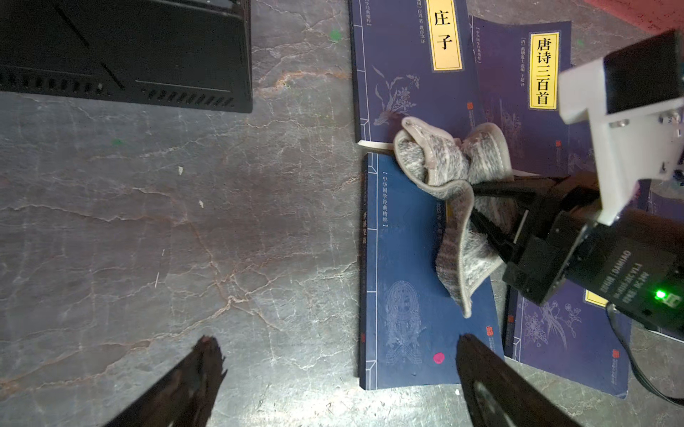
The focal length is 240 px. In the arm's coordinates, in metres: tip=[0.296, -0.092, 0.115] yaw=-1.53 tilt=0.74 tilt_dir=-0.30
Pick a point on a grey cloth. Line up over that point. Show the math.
Grey cloth: pixel (444, 166)
Spot straight below the gripper: (301, 307)
Offset right in the image ≈ 0.120 m
Offset up in the image ≈ 0.112 m
Image right, in the arm's axes = (cos(yaw), sin(yaw)) = (cos(-1.53), sin(-1.53)) = (0.041, -0.999)
Image up, in the arm's axes = (-sin(yaw), cos(yaw)) = (0.999, 0.041)
Move = offset right × image right + offset up × image up = 0.120 × (0.041, -0.999) + 0.112 × (0.999, 0.041) = (0.117, -0.115) m
Target = tip + move = (0.296, -0.092) + (0.117, -0.115) = (0.413, -0.207) m
Distance to move = √(0.117² + (-0.115)²) = 0.164 m
Lined up already (within 0.02 m)? 0.164 ≥ 0.02, so no
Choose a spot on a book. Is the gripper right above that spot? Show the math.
Book: pixel (407, 276)
Spot straight below the gripper: (301, 307)
Offset right in the image ≈ 0.092 m
Offset up in the image ≈ 0.021 m
Image right, in the arm's axes = (cos(yaw), sin(yaw)) = (cos(-1.53), sin(-1.53)) = (0.041, -0.999)
Image up, in the arm's axes = (-sin(yaw), cos(yaw)) = (0.999, 0.041)
Move = offset right × image right + offset up × image up = 0.092 × (0.041, -0.999) + 0.021 × (0.999, 0.041) = (0.025, -0.091) m
Target = tip + move = (0.296, -0.092) + (0.025, -0.091) = (0.321, -0.183) m
Distance to move = √(0.025² + (-0.091)²) = 0.094 m
Lined up (within 0.02 m)? 0.094 ≥ 0.02, so no
